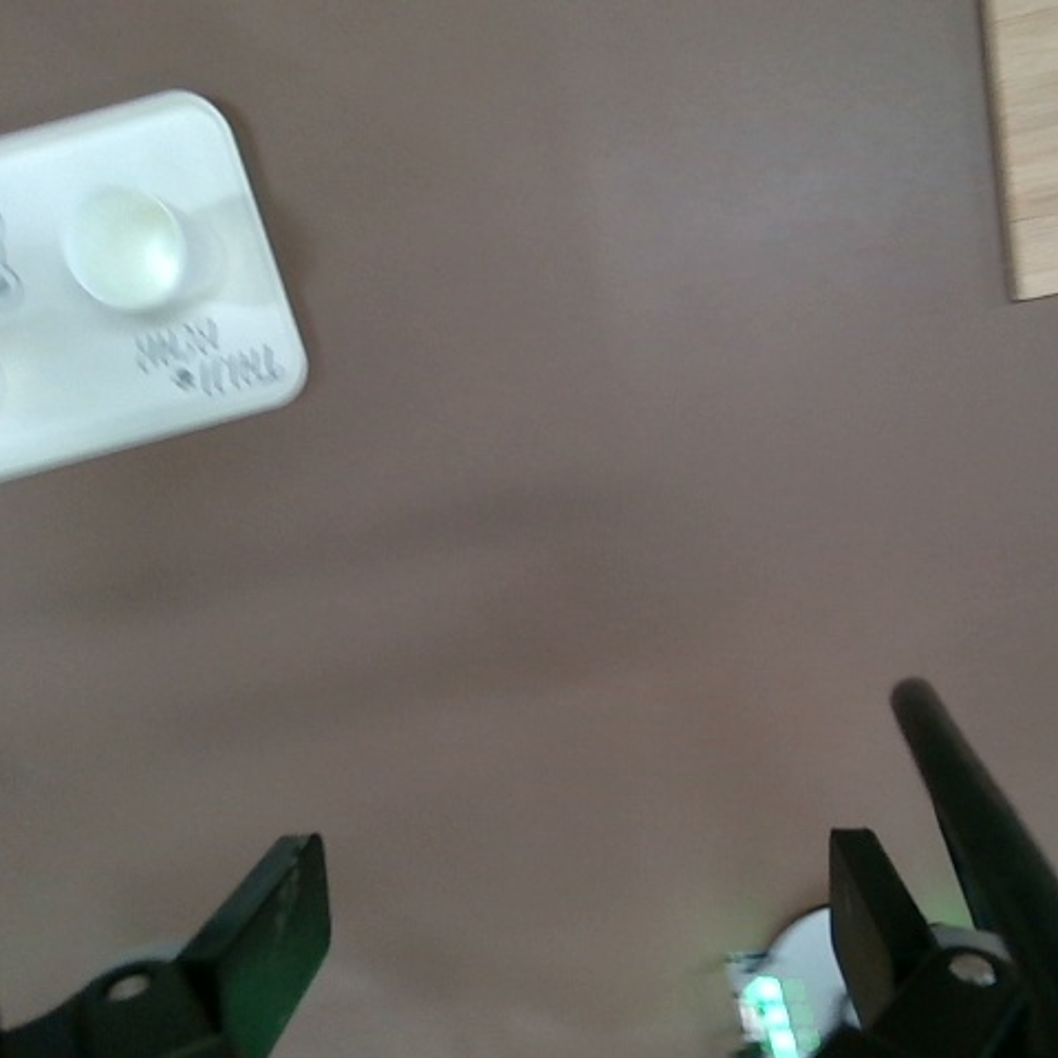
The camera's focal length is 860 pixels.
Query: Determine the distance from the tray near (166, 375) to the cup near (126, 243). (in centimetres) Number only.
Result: 9.6
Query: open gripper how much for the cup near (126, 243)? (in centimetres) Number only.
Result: 9.3
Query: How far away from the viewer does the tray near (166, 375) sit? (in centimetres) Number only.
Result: 63.8
